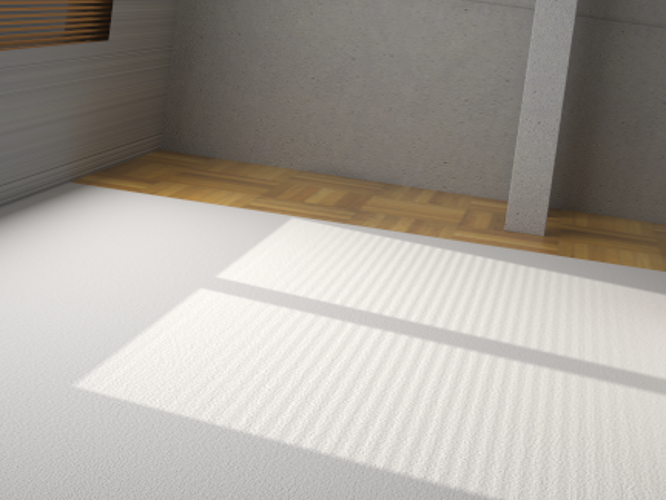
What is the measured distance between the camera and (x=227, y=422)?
3.62 meters

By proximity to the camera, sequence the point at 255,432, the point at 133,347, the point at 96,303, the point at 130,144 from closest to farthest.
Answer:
the point at 255,432 → the point at 133,347 → the point at 96,303 → the point at 130,144

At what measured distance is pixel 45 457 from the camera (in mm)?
3265

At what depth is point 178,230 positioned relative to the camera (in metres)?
5.84

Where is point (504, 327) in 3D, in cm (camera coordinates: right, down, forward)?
(61, 28, 487)

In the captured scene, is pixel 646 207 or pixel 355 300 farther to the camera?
pixel 646 207

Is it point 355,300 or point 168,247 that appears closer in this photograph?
point 355,300

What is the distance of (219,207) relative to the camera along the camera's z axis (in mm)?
6449

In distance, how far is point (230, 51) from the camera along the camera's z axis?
7.78 meters

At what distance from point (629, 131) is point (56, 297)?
3899 mm

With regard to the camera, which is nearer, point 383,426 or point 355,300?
point 383,426

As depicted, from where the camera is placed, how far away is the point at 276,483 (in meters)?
3.25

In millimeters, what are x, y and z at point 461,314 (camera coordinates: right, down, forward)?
(467, 231, 4993)

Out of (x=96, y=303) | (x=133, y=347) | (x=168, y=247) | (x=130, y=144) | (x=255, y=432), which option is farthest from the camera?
(x=130, y=144)

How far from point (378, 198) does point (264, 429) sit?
3727 millimetres

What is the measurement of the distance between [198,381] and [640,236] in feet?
12.2

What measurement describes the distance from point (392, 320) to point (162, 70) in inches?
134

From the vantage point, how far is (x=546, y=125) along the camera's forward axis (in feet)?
21.6

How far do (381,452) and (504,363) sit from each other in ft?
3.33

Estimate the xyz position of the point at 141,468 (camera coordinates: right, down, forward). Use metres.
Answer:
(-0.43, 0.49, 3.26)

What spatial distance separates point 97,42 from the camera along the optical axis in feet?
21.8

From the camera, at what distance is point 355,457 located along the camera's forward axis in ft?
11.4

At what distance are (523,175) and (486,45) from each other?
116 centimetres
